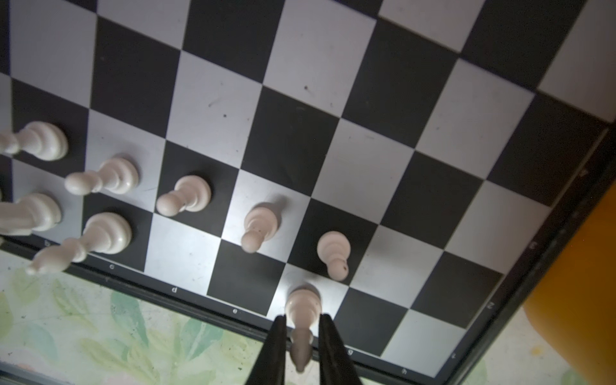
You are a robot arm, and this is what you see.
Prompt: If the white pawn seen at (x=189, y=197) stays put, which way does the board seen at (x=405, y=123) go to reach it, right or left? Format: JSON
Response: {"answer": "left"}

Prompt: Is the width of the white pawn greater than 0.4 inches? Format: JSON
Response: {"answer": true}

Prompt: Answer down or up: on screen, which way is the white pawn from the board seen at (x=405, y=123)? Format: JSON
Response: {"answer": "down"}

